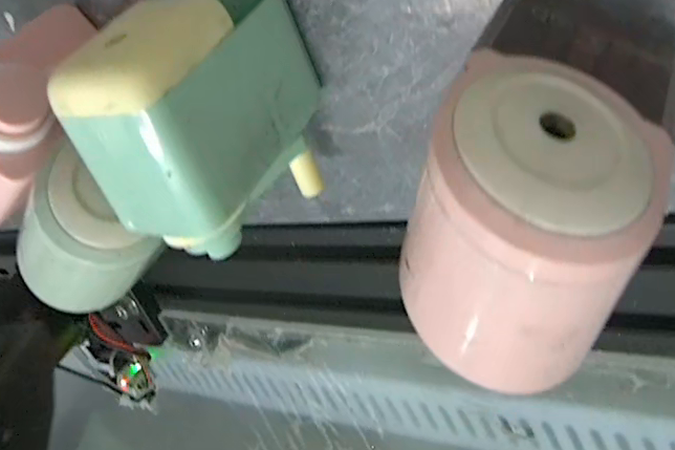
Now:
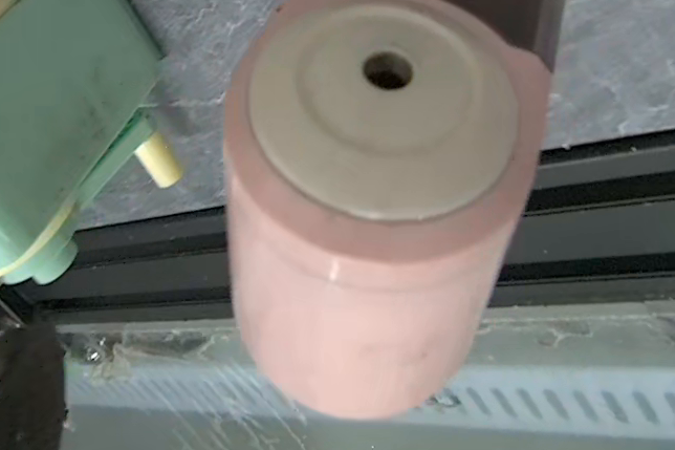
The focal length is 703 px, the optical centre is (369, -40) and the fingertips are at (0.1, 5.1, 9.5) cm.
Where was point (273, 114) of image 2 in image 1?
[473, 142]
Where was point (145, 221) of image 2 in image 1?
[272, 227]
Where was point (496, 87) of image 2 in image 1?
[637, 150]
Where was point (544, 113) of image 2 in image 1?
[669, 177]
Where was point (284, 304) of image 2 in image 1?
[466, 284]
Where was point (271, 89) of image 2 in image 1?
[472, 124]
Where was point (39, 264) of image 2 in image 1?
[217, 242]
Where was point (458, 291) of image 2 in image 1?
[598, 296]
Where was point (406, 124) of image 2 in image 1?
[571, 166]
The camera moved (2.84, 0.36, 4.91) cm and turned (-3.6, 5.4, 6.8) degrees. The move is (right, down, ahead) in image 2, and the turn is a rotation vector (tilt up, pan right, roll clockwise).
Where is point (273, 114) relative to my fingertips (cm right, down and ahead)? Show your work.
Match in image 1: (473, 142)
Lens distortion: small
With the camera's turn undone = (473, 142) rotated by (3.6, -5.4, -6.8) degrees = (423, 85)
Parallax in x = 423 − 273 = 150 px
Pixels from centre = 423 − 369 = 54 px
Depth = (focal length × move right − pixels from centre × move ahead) / parallax = (703 × 2.84 − 54 × 4.91) / 150 = (1996.52 − 265.14) / 150 = 1731.38 / 150 = 11.5 cm
Right of the camera = (x − centre x) × depth / focal length = (273 − 369) × 11.5 / 703 = -1.6 cm
Down from the camera = (y − centre y) × depth / focal length = (114 − (-40)) × 11.5 / 703 = 2.5 cm
From the fingertips = (right, down, depth) − fingertips = (-1.6, 2.5, 11.5) − (0.1, 5.1, 9.5) = (-1.7, -2.6, 2.0) cm
Between the fingers? no
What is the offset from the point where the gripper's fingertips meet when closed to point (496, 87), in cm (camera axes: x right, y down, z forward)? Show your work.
Match in image 1: (637, 150)
Lens distortion: small
With the camera's turn undone = (637, 150) rotated by (3.6, -5.4, -6.8) degrees = (578, 71)
Parallax in x = 578 − 496 = 82 px
Pixels from centre = 578 − 369 = 209 px
Depth = (focal length × move right − pixels from centre × move ahead) / parallax = (703 × 2.84 − 209 × 4.91) / 82 = (1996.52 − 1026.19) / 82 = 970.33 / 82 = 11.8 cm
Right of the camera = (x − centre x) × depth / focal length = (496 − 369) × 11.8 / 703 = 2.1 cm
Down from the camera = (y − centre y) × depth / focal length = (87 − (-40)) × 11.8 / 703 = 2.1 cm
From the fingertips = (right, down, depth) − fingertips = (2.1, 2.1, 11.8) − (0.1, 5.1, 9.5) = (2.0, -3.0, 2.3) cm
Between the fingers? no
